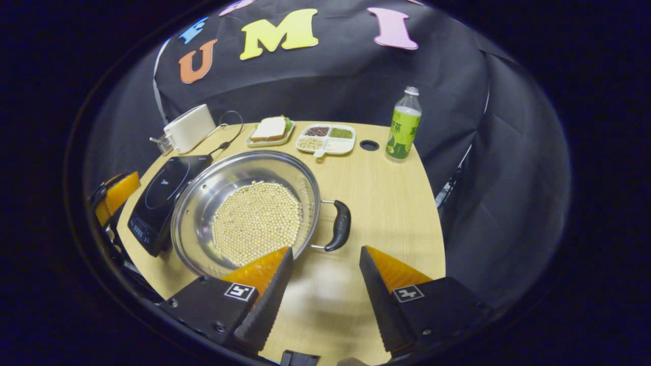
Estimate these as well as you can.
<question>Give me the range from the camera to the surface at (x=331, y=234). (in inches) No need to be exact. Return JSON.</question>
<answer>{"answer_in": 10}</answer>
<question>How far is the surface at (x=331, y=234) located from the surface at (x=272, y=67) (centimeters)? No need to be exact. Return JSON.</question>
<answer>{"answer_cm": 73}</answer>
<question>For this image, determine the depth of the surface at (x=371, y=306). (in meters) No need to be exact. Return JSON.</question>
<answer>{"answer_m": 0.17}</answer>
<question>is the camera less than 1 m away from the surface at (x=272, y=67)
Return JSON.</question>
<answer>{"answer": true}</answer>
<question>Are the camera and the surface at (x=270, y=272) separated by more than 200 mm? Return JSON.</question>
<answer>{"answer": false}</answer>
